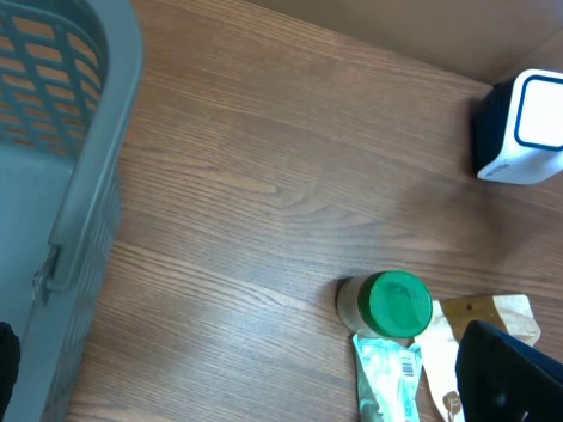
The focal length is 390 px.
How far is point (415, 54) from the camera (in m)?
0.552
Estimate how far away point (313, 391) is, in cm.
42.7
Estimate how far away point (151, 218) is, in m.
0.457
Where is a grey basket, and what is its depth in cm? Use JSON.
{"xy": [36, 44], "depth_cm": 26.6}
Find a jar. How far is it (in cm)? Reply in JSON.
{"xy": [384, 303], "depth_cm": 37.4}
